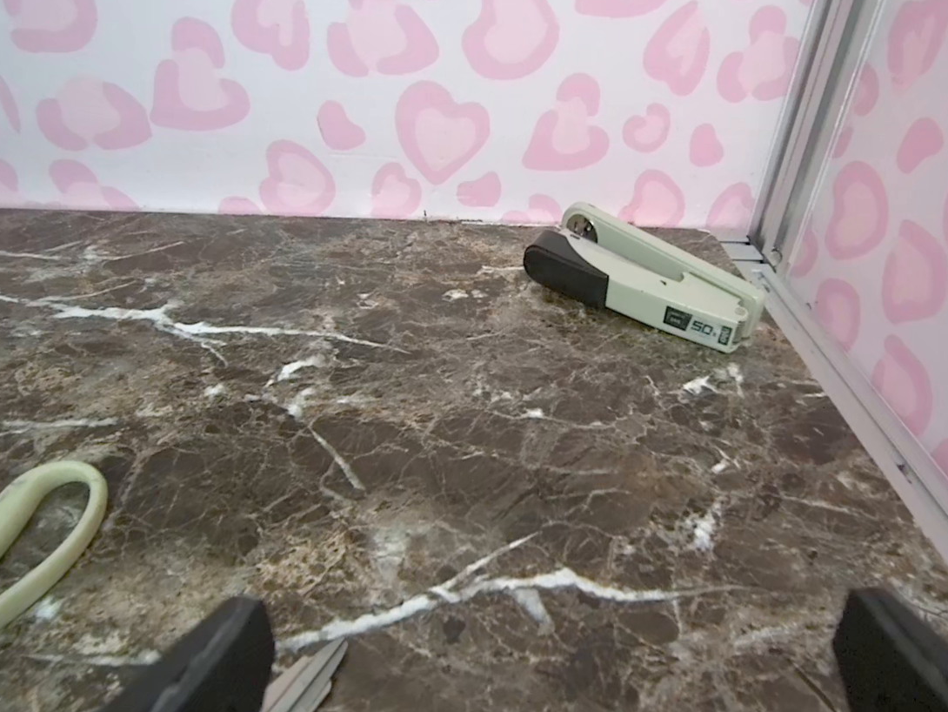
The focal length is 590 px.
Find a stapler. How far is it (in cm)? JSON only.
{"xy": [593, 260], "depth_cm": 37.6}
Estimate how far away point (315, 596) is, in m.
0.215
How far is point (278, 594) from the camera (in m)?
0.214
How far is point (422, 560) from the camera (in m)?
0.229
